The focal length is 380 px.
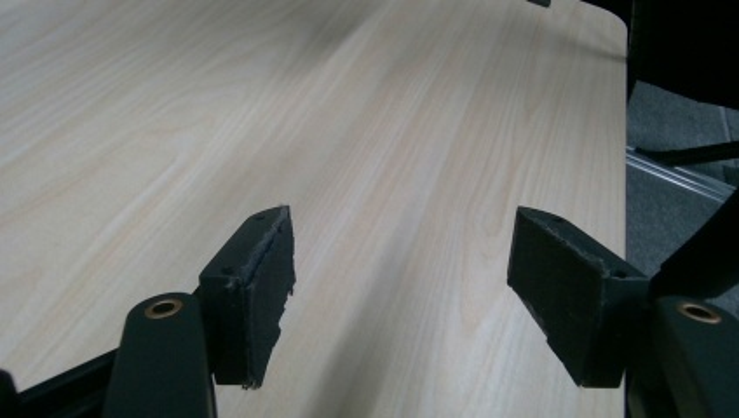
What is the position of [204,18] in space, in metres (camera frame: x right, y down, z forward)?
(-0.113, -0.131, 0.257)

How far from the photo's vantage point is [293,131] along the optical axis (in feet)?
0.692

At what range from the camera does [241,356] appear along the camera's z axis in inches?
2.78

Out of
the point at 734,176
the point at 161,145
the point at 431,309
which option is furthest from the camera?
the point at 734,176

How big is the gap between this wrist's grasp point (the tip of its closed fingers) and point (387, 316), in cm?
6.2

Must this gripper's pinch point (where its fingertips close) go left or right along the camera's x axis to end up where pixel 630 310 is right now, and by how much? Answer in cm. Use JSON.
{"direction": "right", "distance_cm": 3.8}

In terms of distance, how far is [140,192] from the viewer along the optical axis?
0.577 feet

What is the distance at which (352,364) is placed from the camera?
0.149m

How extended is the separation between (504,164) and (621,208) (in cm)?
7.1

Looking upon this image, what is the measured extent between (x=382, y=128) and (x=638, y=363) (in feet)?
0.582

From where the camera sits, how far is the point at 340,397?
14.2 centimetres

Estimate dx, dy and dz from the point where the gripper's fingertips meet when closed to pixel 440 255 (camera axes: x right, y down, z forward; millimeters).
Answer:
(24, 15, 68)

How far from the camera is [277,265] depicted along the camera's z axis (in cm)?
8.7

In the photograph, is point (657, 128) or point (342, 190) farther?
point (657, 128)

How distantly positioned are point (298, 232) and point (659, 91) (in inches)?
73.56

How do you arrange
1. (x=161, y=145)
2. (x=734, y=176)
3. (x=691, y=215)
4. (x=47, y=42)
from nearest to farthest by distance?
1. (x=161, y=145)
2. (x=47, y=42)
3. (x=691, y=215)
4. (x=734, y=176)

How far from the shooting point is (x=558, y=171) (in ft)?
0.739

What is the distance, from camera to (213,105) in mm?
213

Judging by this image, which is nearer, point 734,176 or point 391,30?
point 391,30

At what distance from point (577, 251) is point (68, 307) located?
6.87 inches

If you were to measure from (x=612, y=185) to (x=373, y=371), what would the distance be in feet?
0.596

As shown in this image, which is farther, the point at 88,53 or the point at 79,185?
the point at 88,53

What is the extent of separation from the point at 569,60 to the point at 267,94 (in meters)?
0.235

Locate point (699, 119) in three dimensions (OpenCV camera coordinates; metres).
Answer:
(1.276, -0.348, 1.451)

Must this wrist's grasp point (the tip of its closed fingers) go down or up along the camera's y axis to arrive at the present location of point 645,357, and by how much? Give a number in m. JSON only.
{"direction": "down", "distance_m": 0.019}

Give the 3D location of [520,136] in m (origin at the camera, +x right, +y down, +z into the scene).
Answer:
(0.095, -0.046, 0.237)

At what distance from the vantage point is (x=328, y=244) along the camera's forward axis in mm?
176
